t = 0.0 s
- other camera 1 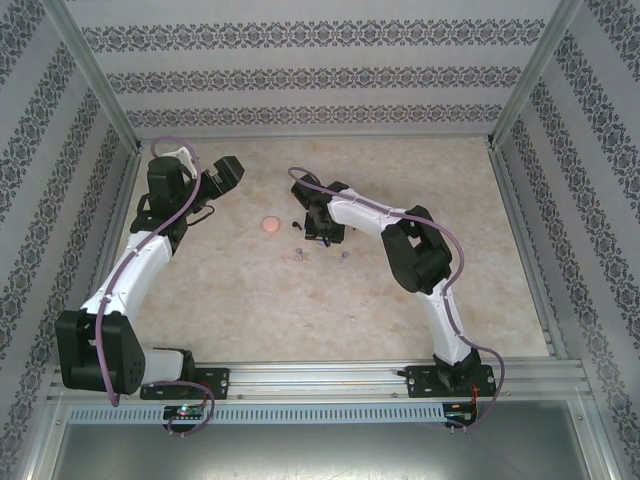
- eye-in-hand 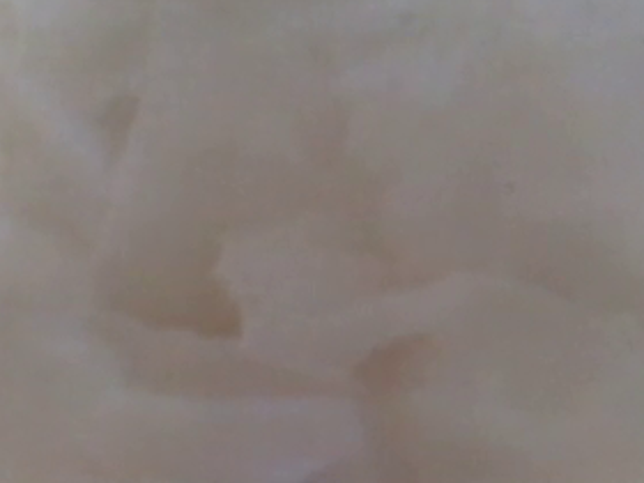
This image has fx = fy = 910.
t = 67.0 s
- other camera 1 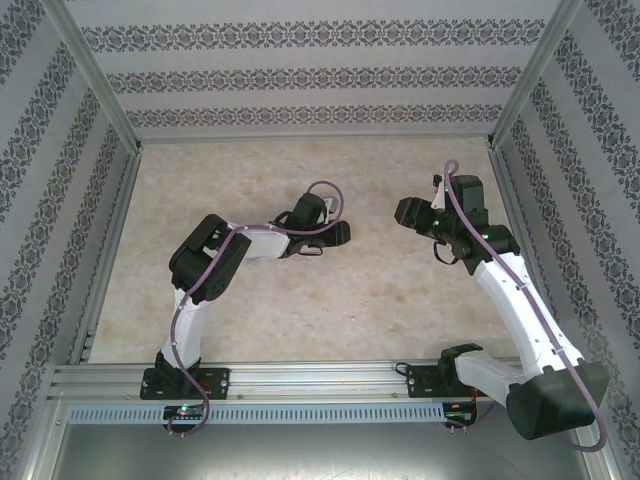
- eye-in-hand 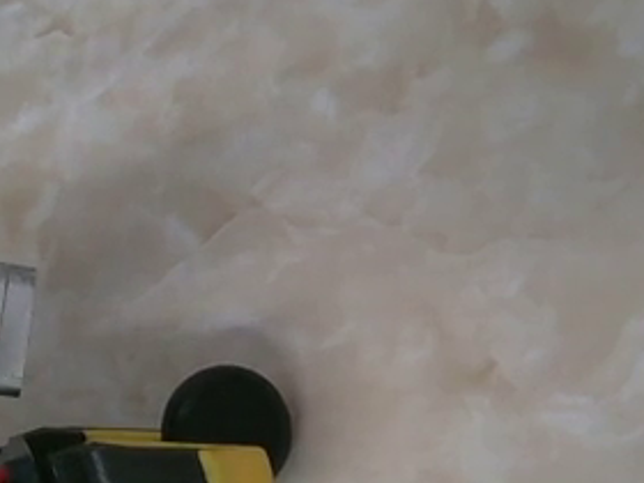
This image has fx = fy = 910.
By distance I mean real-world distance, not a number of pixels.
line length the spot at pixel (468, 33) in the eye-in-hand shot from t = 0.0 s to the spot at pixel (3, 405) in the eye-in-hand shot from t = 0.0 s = 58 millimetres
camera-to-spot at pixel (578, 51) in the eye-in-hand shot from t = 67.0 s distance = 349 millimetres
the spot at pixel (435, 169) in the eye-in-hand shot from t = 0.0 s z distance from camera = 86 millimetres
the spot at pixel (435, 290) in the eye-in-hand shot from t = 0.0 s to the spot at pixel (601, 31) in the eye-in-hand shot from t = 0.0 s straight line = 28 millimetres
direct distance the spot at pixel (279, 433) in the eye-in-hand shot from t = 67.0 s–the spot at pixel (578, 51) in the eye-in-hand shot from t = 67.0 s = 181 millimetres
